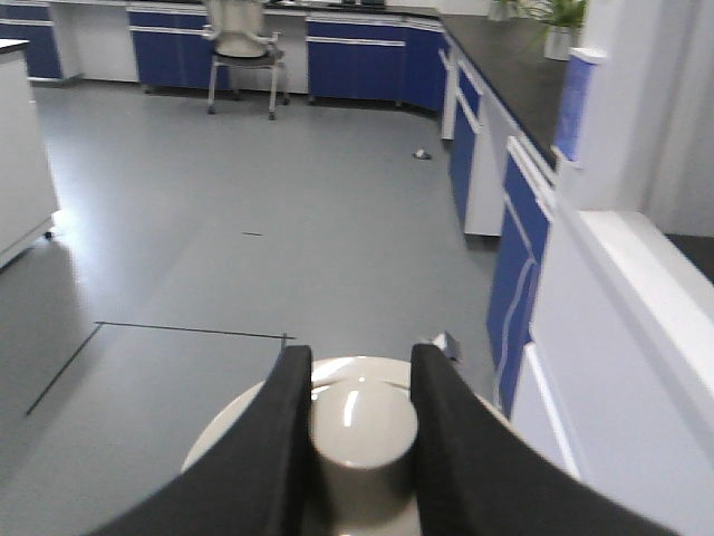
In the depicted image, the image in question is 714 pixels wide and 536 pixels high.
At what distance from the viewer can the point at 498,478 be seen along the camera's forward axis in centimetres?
7.5

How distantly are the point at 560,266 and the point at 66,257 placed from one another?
204.6 cm

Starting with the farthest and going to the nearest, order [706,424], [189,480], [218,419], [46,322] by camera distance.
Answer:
[46,322] → [706,424] → [218,419] → [189,480]

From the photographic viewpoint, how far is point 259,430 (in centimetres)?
8.8

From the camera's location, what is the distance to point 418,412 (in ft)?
0.351

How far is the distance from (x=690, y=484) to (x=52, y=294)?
80.04 inches

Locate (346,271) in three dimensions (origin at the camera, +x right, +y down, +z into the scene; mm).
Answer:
(-37, 88, 2184)

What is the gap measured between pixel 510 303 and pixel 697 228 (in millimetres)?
865

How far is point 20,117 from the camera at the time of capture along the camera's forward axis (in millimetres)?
2087

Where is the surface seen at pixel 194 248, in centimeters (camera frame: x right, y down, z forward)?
(-67.1, -0.5, 230.1)

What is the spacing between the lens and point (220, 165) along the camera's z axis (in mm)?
3248

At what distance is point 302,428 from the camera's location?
0.097 meters

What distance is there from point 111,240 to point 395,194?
140.8 centimetres

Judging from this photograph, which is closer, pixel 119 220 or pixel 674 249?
pixel 674 249

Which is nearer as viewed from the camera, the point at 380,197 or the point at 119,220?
the point at 119,220

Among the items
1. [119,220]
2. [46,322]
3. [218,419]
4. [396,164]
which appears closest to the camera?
[218,419]

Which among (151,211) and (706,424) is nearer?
(706,424)

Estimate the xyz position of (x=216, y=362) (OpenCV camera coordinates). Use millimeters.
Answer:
(-416, 338, 1655)

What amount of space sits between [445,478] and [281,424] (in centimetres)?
2.7

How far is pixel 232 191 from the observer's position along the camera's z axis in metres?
2.900

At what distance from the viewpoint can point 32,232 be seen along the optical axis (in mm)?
2217

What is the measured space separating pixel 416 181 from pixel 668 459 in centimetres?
275.9

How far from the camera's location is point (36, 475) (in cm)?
129.0
